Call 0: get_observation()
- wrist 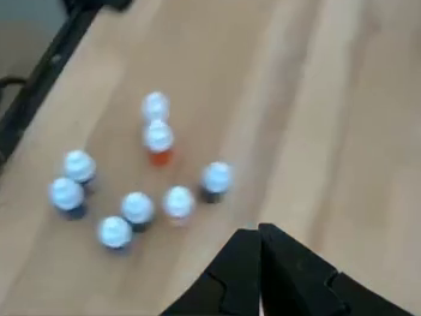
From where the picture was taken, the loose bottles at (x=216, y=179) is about two hundred fifty-two millimetres away.
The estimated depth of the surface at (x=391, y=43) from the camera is three hundred sixty-four millimetres.
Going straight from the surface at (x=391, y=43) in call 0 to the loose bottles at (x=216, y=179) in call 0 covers two hundred thirty-five millimetres.
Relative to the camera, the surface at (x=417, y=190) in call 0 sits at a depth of three hundred six millimetres.
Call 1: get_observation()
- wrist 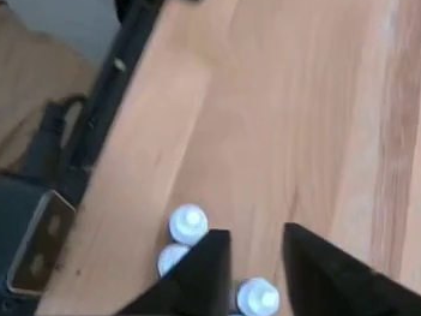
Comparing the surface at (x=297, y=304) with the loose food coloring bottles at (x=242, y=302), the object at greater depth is the loose food coloring bottles at (x=242, y=302).
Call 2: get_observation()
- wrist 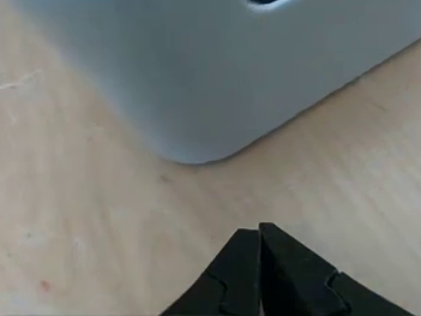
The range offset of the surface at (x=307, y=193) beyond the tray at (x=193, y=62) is thirty millimetres.
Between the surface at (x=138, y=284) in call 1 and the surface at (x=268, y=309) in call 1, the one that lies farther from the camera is the surface at (x=138, y=284) in call 1.
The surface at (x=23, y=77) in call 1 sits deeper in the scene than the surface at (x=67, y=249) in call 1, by two hundred fifty-six millimetres.
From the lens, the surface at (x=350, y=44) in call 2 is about one hundred ten millimetres away.
